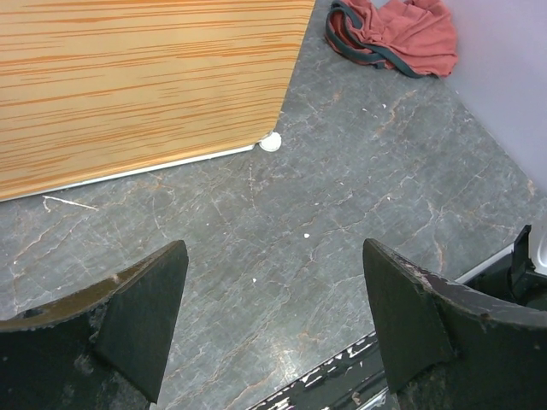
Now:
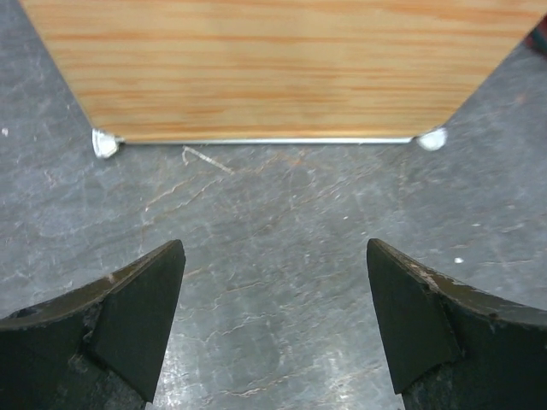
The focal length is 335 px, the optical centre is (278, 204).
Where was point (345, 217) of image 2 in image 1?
[207, 223]
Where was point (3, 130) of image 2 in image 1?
out of view
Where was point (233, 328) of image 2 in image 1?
hidden
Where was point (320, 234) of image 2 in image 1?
[187, 243]
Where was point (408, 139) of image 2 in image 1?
[251, 146]
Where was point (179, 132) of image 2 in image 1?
[33, 184]
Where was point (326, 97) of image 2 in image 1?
[161, 129]
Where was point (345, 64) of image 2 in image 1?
[164, 101]
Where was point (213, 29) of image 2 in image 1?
[29, 95]
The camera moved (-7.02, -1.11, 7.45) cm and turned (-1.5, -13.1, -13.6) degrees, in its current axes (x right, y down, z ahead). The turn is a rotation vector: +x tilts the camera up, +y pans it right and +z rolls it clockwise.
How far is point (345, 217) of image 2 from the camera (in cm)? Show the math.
Match in image 1: (207, 223)
Lens distortion: small
Corrected for the turn = (207, 223) rotated by (1.5, 13.1, 13.6) degrees = (283, 206)
Parallax in x = 283 - 345 = -62 px
Pixels from centre = 283 - 278 = 5 px
Depth = (focal length * move right - pixels from centre * move ahead) / parallax = (335 * (-7.02) - 5 * 7.45) / (-62) = (-2351.7 - 37.25) / (-62) = -2388.95 / (-62) = 38.5 cm
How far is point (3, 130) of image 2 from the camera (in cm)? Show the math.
Match in image 1: out of view, so can't triangulate
Estimated depth: about 37.9 cm
